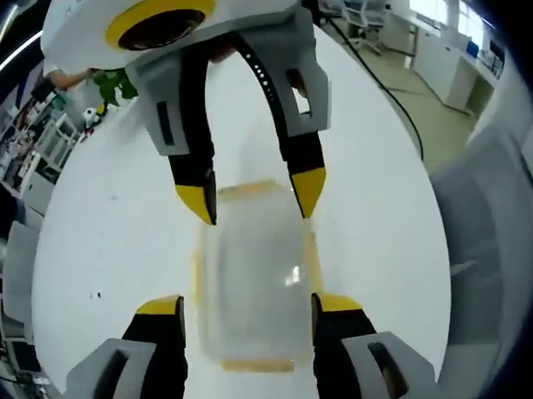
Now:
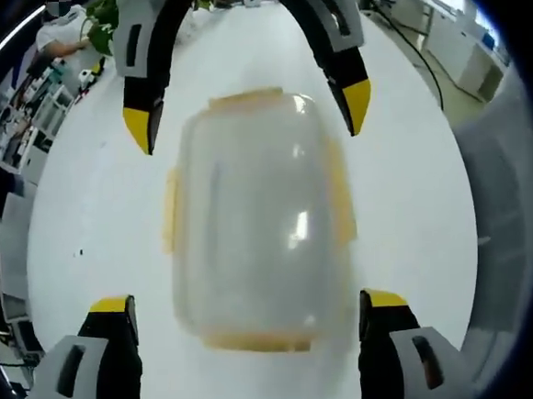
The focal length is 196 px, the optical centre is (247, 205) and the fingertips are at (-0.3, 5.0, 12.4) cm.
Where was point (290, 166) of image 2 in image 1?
[282, 236]
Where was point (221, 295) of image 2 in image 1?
[235, 334]
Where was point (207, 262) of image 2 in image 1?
[222, 311]
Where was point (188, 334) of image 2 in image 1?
[210, 362]
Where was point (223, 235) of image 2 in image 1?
[234, 291]
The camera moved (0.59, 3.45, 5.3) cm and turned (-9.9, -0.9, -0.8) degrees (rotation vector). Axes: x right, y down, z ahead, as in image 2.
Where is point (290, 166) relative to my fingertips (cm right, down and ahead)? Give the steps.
Match in image 1: (282, 236)
Lens distortion: too large to triangulate
Estimated depth ≈ 18.9 cm
Right of the camera ≈ 4.3 cm
Down from the camera ≈ -3.9 cm
Offset = (right, down, depth) - fingertips = (4.3, -3.9, 18.9) - (-0.3, 5.0, 12.4) = (4.6, -8.9, 6.5) cm
Between the fingers? no
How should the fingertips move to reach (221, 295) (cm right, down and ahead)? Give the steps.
Match in image 1: (235, 334)
Lens distortion: too large to triangulate
Estimated depth ≈ 17.1 cm
Right of the camera ≈ -2.4 cm
Down from the camera ≈ 8.6 cm
Offset = (right, down, depth) - fingertips = (-2.4, 8.6, 17.1) - (-0.3, 5.0, 12.4) = (-2.1, 3.6, 4.7) cm
Between the fingers? no
